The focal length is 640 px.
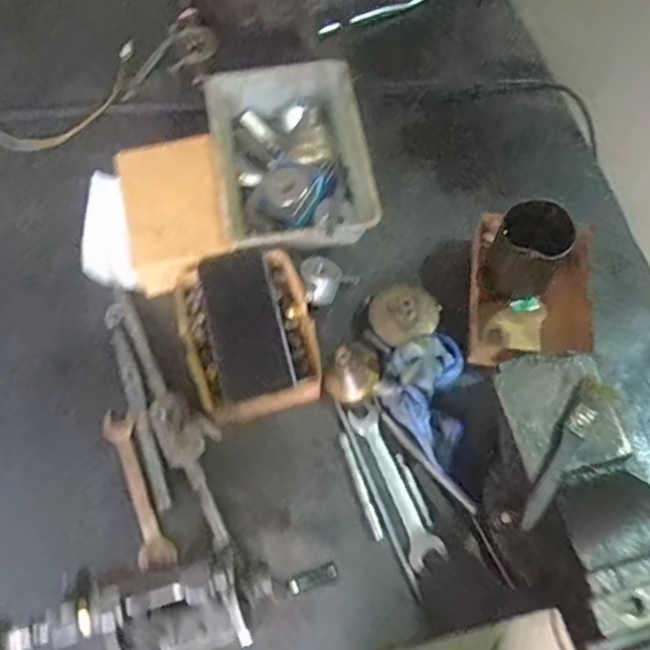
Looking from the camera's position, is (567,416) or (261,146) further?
(261,146)

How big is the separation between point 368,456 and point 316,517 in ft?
0.273

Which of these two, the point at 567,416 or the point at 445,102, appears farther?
the point at 445,102

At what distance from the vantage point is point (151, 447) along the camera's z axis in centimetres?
67.8

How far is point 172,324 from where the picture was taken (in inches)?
27.87

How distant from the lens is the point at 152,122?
0.878 metres

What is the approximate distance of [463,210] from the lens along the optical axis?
806 millimetres

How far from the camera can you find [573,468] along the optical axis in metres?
0.571

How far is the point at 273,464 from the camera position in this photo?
69.1 centimetres

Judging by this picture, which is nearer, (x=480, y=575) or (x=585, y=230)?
(x=480, y=575)

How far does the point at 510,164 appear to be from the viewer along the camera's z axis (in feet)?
2.633

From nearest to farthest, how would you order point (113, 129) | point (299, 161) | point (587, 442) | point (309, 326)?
point (587, 442)
point (309, 326)
point (299, 161)
point (113, 129)

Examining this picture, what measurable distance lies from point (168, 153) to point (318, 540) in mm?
464

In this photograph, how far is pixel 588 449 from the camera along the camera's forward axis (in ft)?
1.887

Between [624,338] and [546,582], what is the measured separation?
11.64 inches

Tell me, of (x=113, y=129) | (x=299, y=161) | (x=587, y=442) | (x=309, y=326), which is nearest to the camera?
(x=587, y=442)

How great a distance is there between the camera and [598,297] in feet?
2.472

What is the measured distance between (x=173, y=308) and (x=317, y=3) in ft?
1.631

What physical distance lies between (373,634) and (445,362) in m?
0.279

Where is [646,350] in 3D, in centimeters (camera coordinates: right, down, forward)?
(37.0, 3.0, 73.4)

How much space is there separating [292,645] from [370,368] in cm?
28.4

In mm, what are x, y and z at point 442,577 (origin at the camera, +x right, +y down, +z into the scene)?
(117, 251, 636)

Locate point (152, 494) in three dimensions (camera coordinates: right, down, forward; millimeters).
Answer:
(-179, 175, 660)
